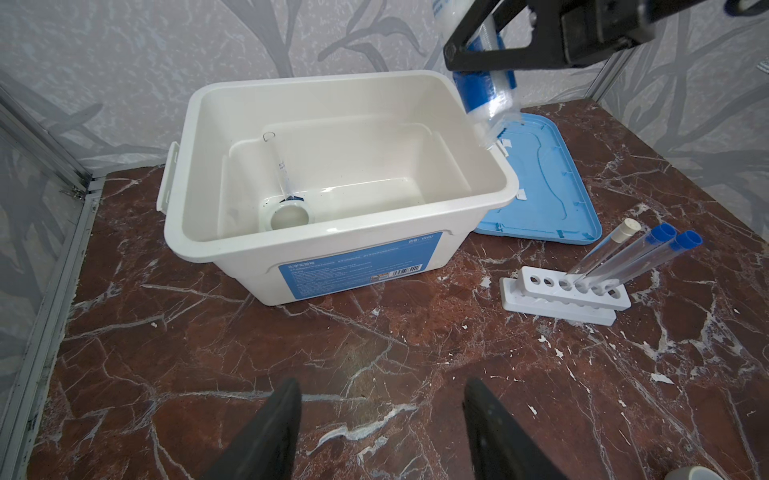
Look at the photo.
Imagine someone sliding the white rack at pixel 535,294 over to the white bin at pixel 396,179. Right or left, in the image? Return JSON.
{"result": "left"}
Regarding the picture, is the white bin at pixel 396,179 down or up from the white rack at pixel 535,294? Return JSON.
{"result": "up"}
